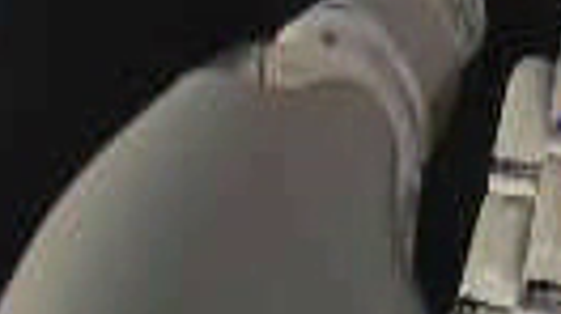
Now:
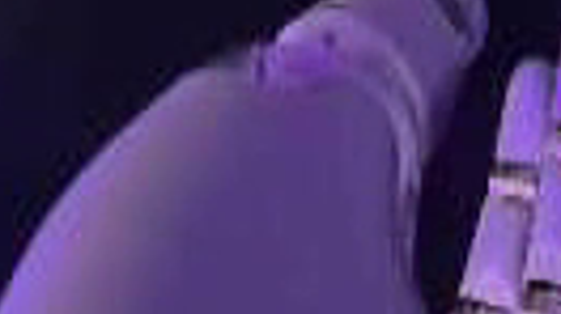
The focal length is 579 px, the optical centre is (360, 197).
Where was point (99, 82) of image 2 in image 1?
[78, 69]
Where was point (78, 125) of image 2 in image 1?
[56, 110]
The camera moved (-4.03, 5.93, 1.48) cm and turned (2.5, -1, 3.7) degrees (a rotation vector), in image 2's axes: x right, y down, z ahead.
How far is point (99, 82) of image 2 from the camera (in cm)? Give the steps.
In image 1: (78, 69)
Lens distortion: too large to triangulate
Estimated depth ≈ 103.8 cm
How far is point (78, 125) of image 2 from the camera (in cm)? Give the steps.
In image 1: (56, 110)
Lens distortion: too large to triangulate
Estimated depth ≈ 102.4 cm
